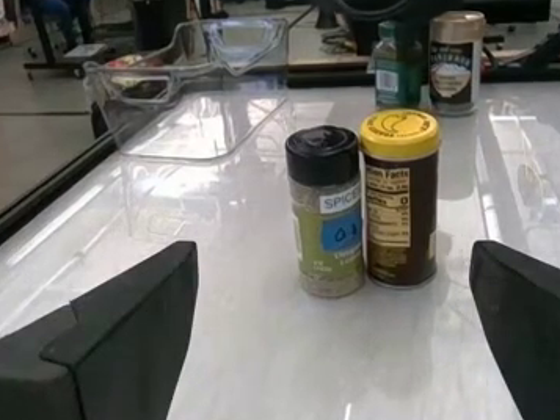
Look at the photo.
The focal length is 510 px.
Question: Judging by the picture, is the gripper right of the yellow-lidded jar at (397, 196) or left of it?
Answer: left

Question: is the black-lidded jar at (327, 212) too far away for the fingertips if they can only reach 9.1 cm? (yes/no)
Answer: yes

